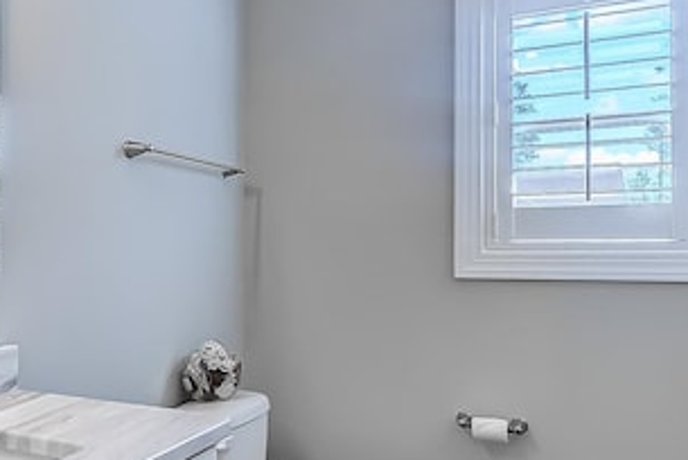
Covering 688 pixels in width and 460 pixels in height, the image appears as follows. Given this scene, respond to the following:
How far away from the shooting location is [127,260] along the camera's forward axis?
1911 mm

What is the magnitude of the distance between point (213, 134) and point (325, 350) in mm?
869

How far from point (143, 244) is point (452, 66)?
1.17 meters

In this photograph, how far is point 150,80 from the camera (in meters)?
2.04

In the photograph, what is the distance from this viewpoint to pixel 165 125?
2116 mm

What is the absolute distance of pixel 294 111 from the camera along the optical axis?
259cm

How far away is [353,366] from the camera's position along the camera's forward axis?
2.49 meters

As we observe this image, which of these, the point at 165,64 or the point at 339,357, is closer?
the point at 165,64

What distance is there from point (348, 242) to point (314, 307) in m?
0.27

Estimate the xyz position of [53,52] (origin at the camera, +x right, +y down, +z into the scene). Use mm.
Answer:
(-721, -441, 1634)

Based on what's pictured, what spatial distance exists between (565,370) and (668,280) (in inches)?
15.2

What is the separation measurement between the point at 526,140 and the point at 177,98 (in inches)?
43.3

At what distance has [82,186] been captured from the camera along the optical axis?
67.7 inches

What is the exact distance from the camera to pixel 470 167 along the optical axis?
237cm

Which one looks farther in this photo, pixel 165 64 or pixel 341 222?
pixel 341 222

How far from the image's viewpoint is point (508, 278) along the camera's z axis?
2.33m

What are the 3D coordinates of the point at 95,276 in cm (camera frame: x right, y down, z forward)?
(-66, 12, 177)

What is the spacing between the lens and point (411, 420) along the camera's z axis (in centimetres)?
242

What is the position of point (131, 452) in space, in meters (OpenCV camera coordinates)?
(-0.34, 0.35, 1.05)

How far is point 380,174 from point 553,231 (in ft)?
1.88
